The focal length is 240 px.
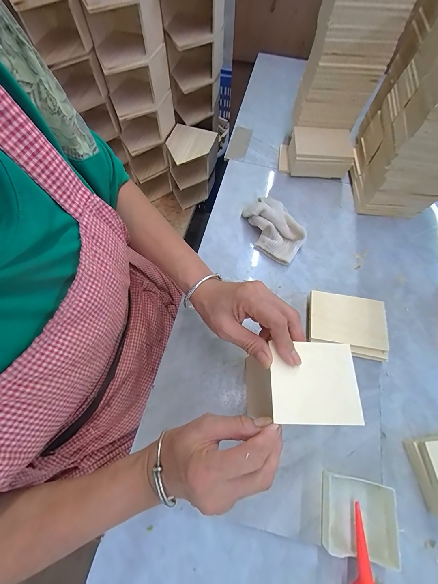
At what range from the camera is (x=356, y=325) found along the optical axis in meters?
0.346

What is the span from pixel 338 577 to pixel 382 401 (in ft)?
0.651

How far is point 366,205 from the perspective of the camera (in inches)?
17.79

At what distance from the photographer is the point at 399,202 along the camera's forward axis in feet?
1.439

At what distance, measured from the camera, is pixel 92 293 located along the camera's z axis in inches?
8.81

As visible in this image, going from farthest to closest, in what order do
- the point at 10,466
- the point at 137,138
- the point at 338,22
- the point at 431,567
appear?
the point at 137,138 > the point at 338,22 > the point at 431,567 > the point at 10,466

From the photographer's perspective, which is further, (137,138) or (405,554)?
(137,138)

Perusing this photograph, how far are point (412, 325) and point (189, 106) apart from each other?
75.9 centimetres

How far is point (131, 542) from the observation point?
0.271 meters

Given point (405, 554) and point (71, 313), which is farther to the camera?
point (405, 554)

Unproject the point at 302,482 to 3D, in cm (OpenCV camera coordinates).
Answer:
(10.0, 22.8, 29.2)

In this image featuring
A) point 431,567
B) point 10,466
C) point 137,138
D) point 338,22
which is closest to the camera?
point 10,466

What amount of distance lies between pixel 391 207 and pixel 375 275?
138 millimetres

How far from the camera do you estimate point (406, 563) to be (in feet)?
0.892

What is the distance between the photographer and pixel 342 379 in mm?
232

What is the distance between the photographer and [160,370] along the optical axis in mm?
338

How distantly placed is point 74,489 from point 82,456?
0.118m

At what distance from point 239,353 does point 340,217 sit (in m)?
0.331

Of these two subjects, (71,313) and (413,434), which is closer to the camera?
(71,313)

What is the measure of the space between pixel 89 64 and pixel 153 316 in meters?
0.567

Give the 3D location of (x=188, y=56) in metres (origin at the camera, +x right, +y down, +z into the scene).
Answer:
(-0.078, -0.596, 0.618)

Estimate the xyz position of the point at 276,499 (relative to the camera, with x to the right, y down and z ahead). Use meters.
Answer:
(0.067, 0.242, 0.285)

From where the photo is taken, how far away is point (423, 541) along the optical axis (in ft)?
0.925
